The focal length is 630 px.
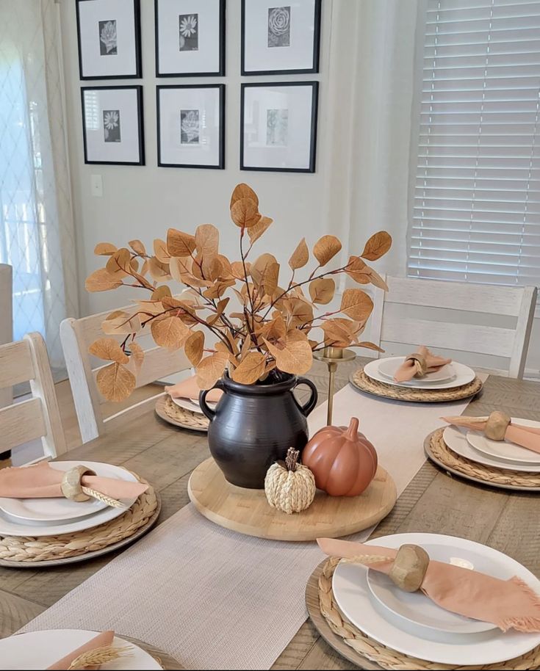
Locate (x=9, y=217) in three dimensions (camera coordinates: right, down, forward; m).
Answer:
(-1.46, -0.66, 3.52)

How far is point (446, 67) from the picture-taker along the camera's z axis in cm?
259

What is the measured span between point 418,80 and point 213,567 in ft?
7.79

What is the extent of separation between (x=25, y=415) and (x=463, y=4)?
2.30 m

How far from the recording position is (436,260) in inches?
110

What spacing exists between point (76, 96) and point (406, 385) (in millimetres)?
2843

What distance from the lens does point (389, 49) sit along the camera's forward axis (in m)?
2.50

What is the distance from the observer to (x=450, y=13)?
2.53m

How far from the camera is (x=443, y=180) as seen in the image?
271cm

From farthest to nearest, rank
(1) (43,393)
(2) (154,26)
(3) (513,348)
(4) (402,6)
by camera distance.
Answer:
(2) (154,26)
(4) (402,6)
(3) (513,348)
(1) (43,393)

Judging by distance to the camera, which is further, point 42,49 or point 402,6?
point 42,49

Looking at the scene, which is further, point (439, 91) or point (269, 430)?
point (439, 91)

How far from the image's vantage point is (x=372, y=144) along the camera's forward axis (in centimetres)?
266

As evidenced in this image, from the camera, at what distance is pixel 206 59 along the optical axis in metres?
3.01

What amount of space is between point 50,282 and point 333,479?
10.1ft

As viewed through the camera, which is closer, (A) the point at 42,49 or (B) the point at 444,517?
(B) the point at 444,517

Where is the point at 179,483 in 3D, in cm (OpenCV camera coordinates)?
(-15, 25, 105)

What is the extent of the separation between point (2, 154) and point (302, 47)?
5.78ft

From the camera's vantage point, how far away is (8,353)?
121 centimetres

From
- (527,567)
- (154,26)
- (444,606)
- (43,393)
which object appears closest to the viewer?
(444,606)

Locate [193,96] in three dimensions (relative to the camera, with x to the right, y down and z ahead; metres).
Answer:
(-0.38, -1.18, 3.10)

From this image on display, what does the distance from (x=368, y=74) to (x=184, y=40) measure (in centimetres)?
101

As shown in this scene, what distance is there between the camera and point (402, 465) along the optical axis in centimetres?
113
